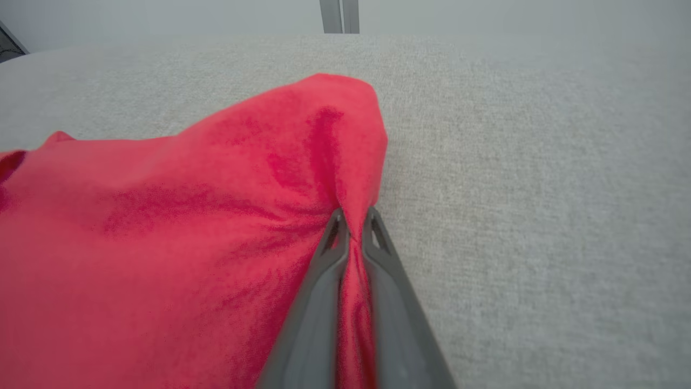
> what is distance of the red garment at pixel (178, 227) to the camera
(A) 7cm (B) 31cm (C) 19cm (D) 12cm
D
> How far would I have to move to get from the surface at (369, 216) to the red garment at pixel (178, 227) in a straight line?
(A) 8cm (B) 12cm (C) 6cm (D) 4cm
A
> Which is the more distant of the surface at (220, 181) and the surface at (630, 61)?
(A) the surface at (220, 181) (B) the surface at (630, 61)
B
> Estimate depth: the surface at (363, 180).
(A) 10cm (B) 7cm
A
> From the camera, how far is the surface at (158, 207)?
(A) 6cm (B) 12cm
B
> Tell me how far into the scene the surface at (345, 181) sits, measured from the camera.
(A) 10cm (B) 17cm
A
